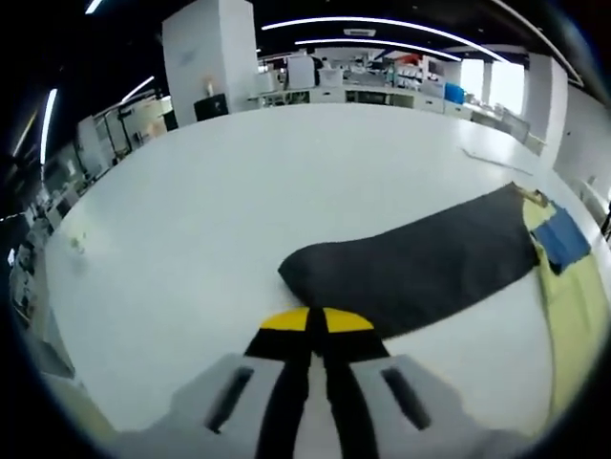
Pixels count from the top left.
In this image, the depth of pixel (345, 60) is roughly 453.7 cm.
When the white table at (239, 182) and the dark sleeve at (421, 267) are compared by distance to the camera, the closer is the dark sleeve.
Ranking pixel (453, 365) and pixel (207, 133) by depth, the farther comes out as pixel (207, 133).
